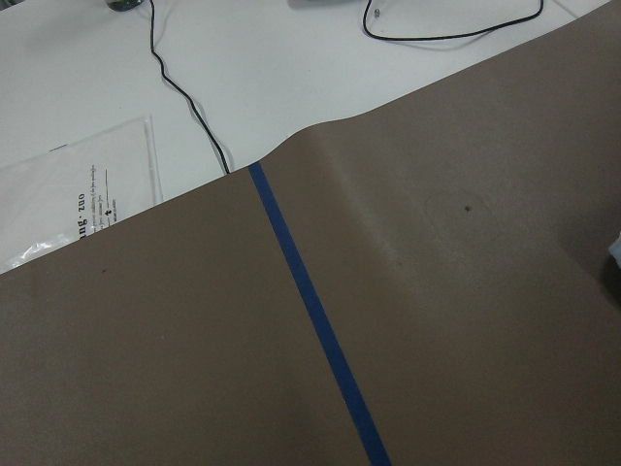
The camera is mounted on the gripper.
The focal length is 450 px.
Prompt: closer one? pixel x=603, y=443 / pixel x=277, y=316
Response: pixel x=603, y=443

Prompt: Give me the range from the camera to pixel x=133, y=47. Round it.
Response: 67 cm

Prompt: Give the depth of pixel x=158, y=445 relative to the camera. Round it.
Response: 27 cm

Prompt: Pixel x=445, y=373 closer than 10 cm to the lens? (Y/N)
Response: N

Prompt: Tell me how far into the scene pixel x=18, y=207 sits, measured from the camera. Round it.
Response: 54 cm

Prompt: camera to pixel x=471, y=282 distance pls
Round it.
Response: 28 cm

